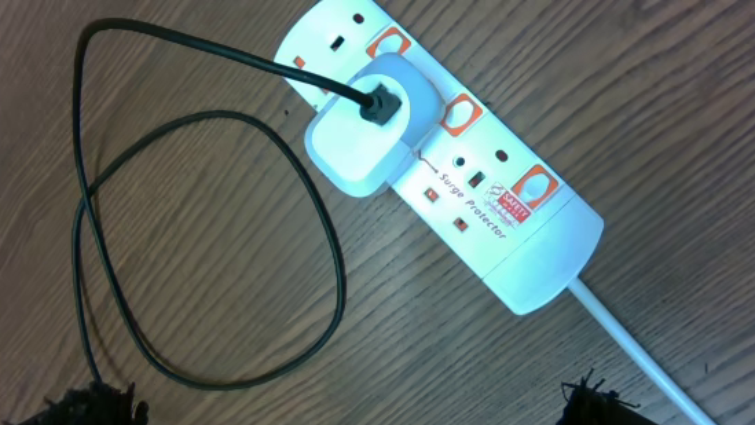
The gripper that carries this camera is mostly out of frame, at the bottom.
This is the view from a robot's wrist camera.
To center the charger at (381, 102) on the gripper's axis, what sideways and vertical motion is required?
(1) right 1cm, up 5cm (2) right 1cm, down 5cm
1
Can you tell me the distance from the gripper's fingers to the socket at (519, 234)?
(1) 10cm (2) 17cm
2
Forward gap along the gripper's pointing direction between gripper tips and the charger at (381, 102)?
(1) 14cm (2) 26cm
1
